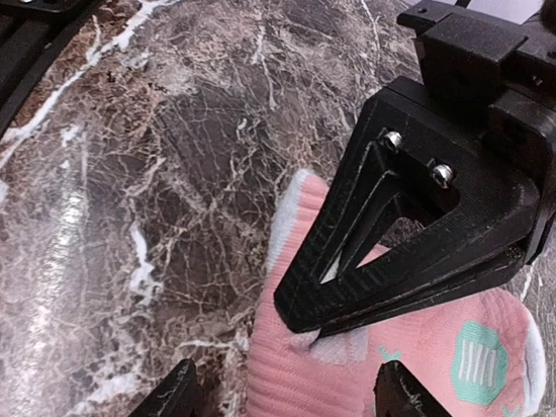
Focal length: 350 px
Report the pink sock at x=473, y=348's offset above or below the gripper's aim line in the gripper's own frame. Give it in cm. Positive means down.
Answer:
5.1
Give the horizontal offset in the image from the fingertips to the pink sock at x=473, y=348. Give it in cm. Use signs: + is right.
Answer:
9.7
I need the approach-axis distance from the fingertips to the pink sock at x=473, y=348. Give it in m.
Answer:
0.046
